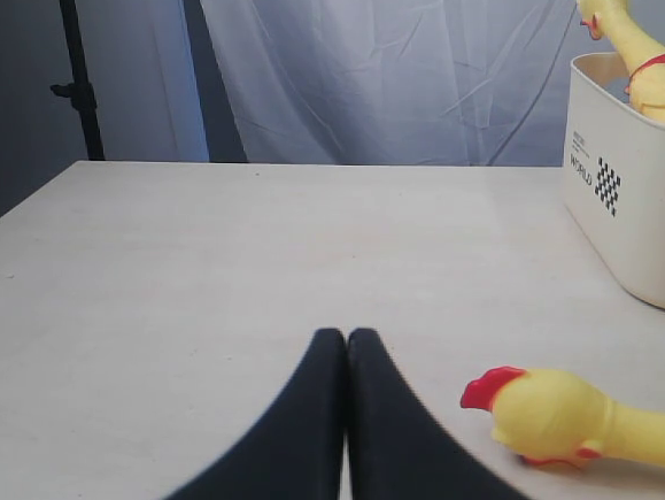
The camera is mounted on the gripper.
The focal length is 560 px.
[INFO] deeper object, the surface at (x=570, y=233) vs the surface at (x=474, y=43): The surface at (x=474, y=43).
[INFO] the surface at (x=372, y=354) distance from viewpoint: 4 in.
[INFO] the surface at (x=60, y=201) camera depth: 25 in.
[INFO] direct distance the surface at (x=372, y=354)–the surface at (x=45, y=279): 19 in.
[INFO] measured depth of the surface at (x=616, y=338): 16 in.
